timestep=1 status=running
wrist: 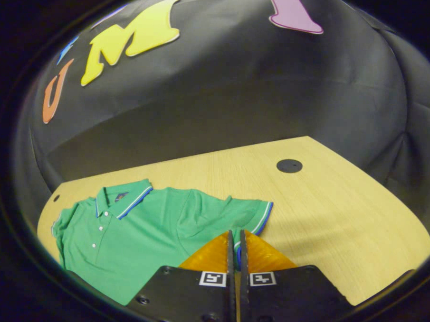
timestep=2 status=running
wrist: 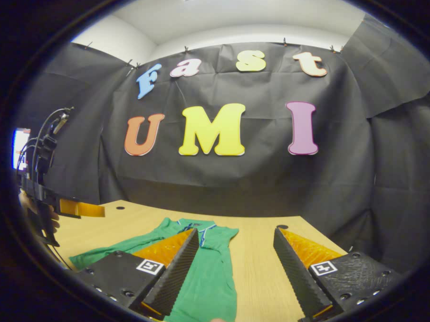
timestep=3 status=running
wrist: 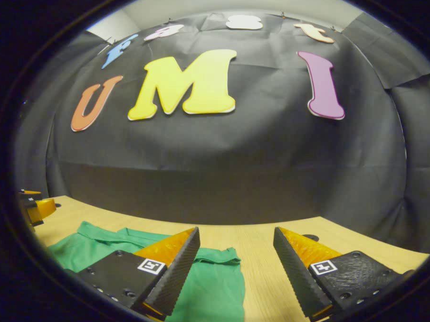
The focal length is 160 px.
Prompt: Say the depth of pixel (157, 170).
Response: approx. 391 millimeters

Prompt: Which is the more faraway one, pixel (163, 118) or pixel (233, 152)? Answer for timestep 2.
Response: pixel (163, 118)

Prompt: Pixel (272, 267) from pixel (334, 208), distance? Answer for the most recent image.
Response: approx. 343 millimeters

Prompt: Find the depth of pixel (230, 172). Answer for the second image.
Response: approx. 725 millimeters

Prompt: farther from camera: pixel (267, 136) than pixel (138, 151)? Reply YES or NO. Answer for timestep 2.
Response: NO

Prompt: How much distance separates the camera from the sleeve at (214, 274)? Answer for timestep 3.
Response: approx. 181 millimeters

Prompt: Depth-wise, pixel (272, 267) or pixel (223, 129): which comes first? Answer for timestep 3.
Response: pixel (272, 267)

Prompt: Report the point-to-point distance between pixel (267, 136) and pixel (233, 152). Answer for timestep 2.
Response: approx. 187 millimeters

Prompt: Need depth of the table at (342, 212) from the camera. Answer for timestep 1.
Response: approx. 146 millimeters

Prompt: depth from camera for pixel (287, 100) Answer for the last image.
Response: approx. 364 millimeters

